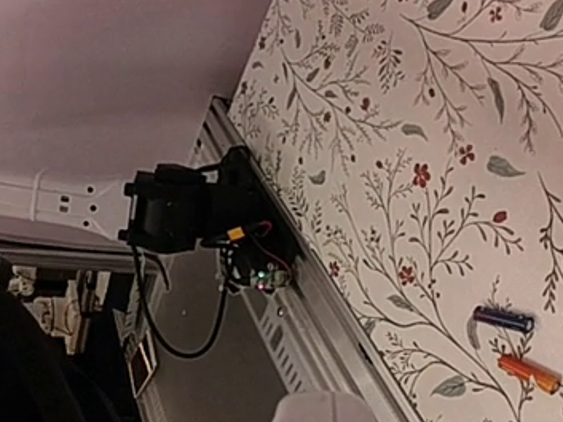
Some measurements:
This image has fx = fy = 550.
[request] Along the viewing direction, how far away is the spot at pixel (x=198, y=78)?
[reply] 0.73 metres
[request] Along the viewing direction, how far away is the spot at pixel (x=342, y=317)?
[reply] 0.47 metres
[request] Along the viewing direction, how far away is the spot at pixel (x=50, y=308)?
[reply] 1.37 metres
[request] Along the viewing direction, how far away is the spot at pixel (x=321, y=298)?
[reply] 0.50 metres
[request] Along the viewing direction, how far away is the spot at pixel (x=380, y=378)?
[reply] 0.42 metres
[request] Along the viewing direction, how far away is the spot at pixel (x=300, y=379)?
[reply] 0.52 metres
